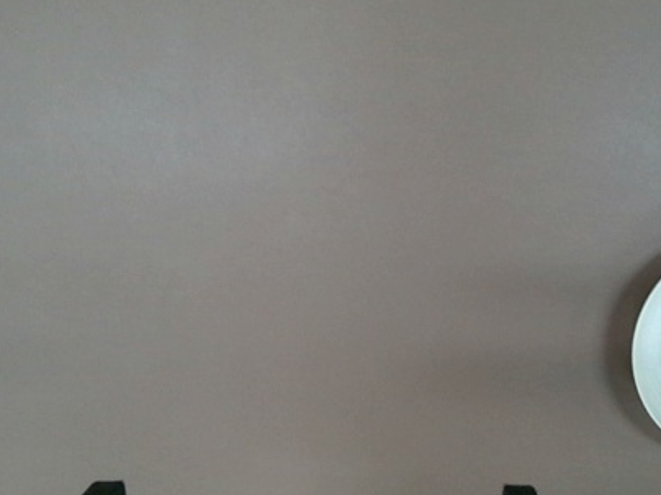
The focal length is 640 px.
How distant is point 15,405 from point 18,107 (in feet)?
1.005

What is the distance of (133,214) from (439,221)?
30.3 centimetres

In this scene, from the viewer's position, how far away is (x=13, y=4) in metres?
0.632

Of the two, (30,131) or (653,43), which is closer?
(653,43)

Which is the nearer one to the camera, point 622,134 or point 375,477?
point 622,134

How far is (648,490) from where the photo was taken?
0.625 m

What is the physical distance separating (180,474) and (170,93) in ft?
1.275

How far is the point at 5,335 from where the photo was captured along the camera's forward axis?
2.163 ft

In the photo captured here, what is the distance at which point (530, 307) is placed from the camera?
619 millimetres

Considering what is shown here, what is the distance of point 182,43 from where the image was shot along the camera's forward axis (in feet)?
2.045

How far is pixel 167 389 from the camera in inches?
25.67

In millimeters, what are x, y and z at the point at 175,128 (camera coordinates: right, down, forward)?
(-150, -116, 630)

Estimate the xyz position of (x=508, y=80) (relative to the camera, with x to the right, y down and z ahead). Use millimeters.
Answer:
(169, -158, 605)

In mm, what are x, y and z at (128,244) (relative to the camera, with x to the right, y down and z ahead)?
(-202, -3, 643)

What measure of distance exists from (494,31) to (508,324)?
0.281m

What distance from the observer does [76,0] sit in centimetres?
62.7

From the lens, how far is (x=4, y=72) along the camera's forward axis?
25.12 inches

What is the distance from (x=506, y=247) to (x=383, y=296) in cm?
13.0

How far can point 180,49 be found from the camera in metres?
0.624

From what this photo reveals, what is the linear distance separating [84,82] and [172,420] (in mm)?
349
